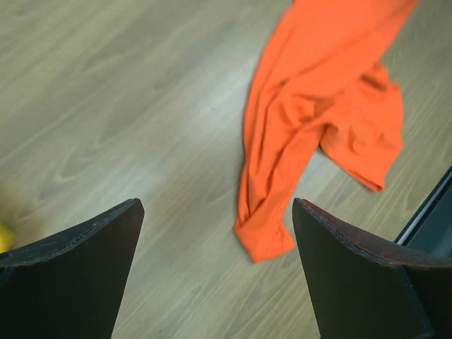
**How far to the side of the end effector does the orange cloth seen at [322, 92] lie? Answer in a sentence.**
The sideways correction needed to align the end effector with the orange cloth seen at [322, 92] is 0.134 m to the right.

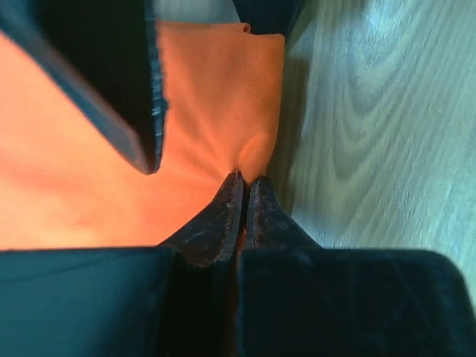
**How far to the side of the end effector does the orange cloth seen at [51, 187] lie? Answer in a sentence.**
The sideways correction needed to align the end effector with the orange cloth seen at [51, 187] is 0.114 m to the left.

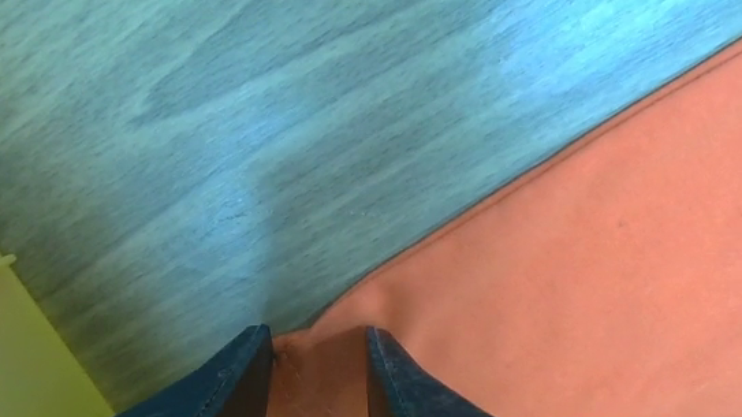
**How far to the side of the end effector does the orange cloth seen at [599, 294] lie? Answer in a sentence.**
The sideways correction needed to align the end effector with the orange cloth seen at [599, 294] is 0.080 m to the right.

